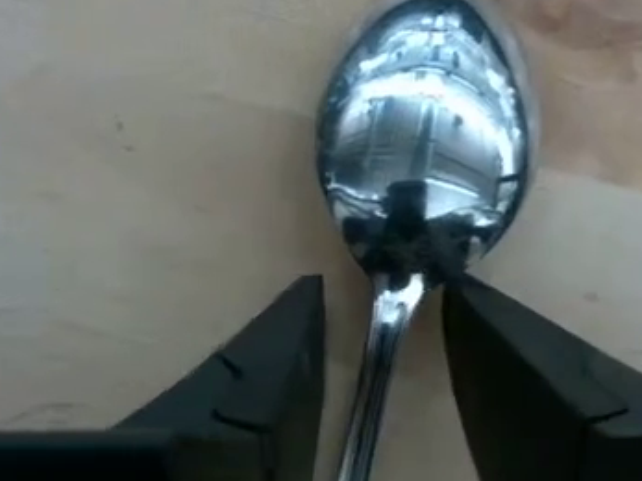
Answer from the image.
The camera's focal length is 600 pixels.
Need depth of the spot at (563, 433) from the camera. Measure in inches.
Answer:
2.5 in
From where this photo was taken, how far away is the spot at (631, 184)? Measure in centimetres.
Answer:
12.0 cm
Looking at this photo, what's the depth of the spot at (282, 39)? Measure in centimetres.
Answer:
11.9 cm
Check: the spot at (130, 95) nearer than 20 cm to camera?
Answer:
yes
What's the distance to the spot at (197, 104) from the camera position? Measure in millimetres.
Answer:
118 mm
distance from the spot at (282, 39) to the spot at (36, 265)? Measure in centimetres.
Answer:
6.4 cm
